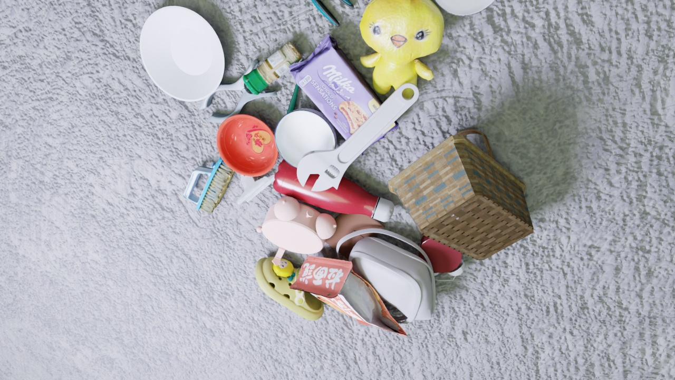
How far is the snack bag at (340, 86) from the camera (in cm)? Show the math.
Edges: (309, 55), (365, 121)
Real size across the line of sight ≈ 15.4 cm
Apparent size = √((365 - 309)² + (121 - 55)²) = 87 px
Focal length ≈ 480 px
Depth = focal length · real size / apparent size = 480 · 15.4 / 87 = 85.0 cm
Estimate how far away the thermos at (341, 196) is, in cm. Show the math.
Edges: (274, 176), (393, 210)
Real size across the line of sight ≈ 24.2 cm
Apparent size = √((393 - 274)² + (210 - 176)²) = 124 px
Depth = focal length · real size / apparent size = 480 · 24.2 / 124 = 93.7 cm
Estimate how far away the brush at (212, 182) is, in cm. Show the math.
Edges: (222, 159), (196, 208)
Real size across the line of sight ≈ 11.7 cm
Apparent size = √((222 - 196)² + (208 - 159)²) = 55 px
Depth = focal length · real size / apparent size = 480 · 11.7 / 55 = 102.1 cm
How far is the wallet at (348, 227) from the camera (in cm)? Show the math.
Edges: (333, 251), (372, 218)
Real size across the line of sight ≈ 10.7 cm
Apparent size = √((372 - 333)² + (251 - 218)²) = 51 px
Depth = focal length · real size / apparent size = 480 · 10.7 / 51 = 100.7 cm
